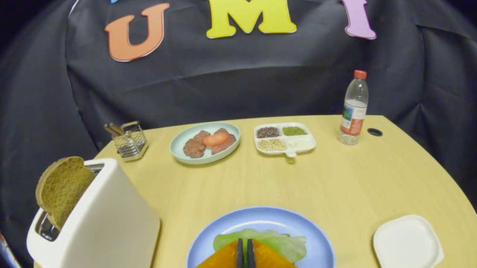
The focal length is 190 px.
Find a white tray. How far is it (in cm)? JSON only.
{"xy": [301, 143], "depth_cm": 47.7}
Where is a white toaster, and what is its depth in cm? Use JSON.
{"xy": [120, 250], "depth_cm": 16.1}
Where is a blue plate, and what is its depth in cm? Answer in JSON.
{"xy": [262, 218], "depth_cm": 29.1}
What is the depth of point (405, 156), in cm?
41.4
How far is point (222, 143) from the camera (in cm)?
49.9
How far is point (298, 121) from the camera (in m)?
0.630
